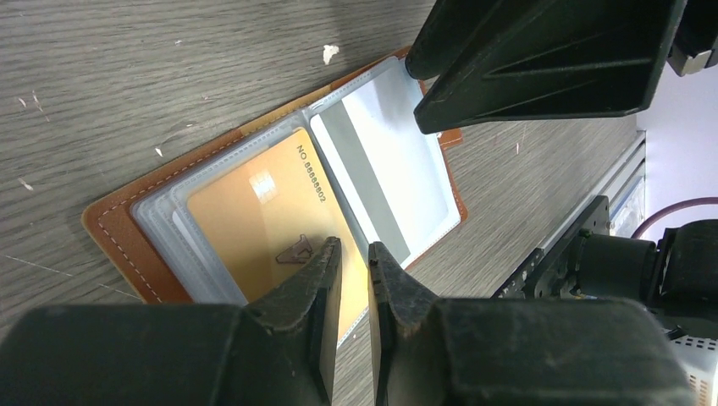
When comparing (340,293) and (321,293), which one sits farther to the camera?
(340,293)

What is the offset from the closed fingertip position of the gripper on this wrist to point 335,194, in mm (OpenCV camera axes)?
(-7, -22, 2)

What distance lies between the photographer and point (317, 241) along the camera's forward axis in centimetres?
14.4

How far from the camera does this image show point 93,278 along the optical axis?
0.362ft

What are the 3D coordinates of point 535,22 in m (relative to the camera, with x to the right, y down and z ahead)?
(0.055, -0.057, 0.112)

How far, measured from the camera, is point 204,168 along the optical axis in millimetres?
114

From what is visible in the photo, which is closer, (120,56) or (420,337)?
(420,337)

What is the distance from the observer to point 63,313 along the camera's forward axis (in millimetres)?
33

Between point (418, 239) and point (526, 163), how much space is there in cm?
15.8

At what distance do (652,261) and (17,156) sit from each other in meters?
0.410

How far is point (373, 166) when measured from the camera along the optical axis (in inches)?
6.38

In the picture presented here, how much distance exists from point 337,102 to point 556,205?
0.913 ft

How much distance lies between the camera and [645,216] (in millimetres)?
584

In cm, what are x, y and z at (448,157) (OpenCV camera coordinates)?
(5.5, -2.9, 22.3)

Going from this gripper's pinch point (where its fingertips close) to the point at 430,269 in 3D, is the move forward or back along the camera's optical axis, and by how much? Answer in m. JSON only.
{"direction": "forward", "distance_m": 0.072}

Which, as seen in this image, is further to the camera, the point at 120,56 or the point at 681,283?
the point at 681,283

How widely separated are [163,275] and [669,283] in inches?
13.98

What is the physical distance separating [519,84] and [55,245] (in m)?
0.159

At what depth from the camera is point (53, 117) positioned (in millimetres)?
101

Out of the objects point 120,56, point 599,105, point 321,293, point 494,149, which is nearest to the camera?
point 321,293

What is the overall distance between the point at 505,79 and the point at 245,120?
0.097 m

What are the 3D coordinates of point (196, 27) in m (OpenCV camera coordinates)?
(-0.055, -0.060, 0.123)

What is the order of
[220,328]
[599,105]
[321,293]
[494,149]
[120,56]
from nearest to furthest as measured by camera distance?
[220,328] < [321,293] < [120,56] < [599,105] < [494,149]

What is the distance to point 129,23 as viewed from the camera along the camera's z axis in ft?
0.363

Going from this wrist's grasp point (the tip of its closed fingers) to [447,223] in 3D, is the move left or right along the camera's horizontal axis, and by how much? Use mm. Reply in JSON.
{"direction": "right", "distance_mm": 51}

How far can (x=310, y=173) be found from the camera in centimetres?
14.1

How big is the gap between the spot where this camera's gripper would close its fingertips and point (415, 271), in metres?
0.074
